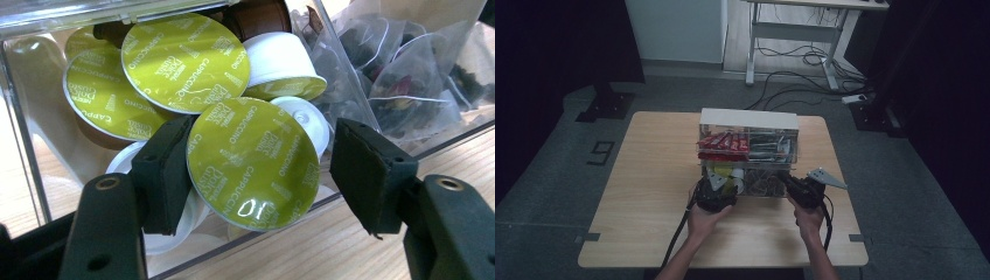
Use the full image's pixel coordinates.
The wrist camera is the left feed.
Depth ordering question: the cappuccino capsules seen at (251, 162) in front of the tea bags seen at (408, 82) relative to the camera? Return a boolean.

True

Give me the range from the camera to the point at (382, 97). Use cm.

13.8 cm

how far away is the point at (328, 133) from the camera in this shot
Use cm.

13.0 cm

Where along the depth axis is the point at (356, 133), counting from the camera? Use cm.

8.7 cm

